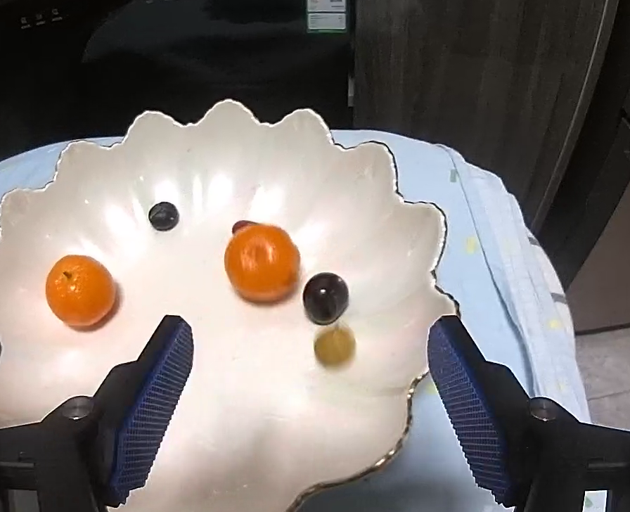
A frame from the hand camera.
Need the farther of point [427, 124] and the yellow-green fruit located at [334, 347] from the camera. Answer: point [427, 124]
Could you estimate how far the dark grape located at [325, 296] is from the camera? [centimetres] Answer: approximately 24.0 centimetres
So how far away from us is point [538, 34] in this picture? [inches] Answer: approximately 16.4 inches
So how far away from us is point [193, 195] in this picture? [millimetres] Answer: approximately 309 millimetres
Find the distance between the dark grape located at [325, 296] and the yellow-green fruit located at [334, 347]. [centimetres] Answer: approximately 2.9 centimetres
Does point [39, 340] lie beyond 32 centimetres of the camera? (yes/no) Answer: no
